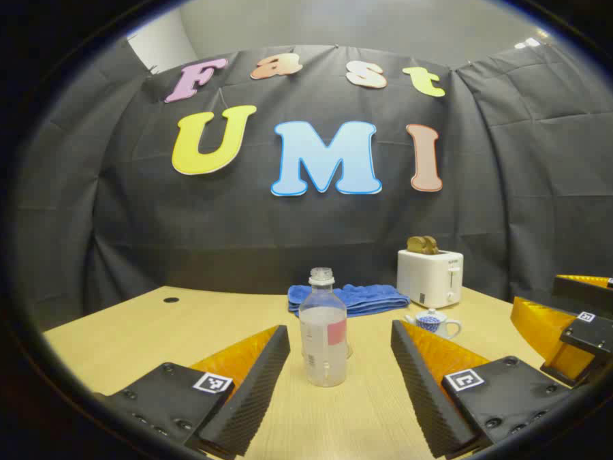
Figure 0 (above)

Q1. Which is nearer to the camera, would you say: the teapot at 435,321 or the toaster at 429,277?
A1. The teapot

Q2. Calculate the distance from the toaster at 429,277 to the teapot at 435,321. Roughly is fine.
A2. 22 cm

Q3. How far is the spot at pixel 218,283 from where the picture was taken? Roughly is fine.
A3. 75 cm

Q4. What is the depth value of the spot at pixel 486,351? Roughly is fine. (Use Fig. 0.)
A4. 24 cm

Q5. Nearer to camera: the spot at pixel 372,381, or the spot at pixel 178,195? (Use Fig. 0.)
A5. The spot at pixel 372,381

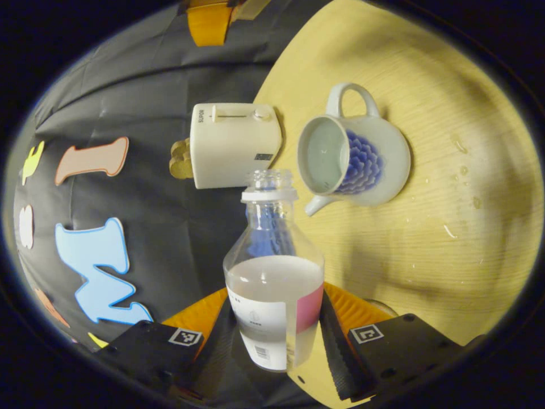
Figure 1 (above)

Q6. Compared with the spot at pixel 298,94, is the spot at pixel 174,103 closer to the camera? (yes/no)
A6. No

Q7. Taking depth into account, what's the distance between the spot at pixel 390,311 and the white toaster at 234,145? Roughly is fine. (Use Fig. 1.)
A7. 34 cm

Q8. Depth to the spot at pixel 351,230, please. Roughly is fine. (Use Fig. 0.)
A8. 72 cm

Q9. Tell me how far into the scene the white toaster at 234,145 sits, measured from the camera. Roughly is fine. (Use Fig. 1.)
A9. 28 cm

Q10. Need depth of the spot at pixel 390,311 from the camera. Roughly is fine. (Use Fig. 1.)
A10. 14 cm

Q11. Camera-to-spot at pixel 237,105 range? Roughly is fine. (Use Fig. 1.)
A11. 28 cm

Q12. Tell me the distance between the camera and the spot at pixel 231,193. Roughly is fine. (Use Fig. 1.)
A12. 46 cm

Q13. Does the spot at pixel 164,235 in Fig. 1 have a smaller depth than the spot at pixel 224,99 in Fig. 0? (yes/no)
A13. Yes

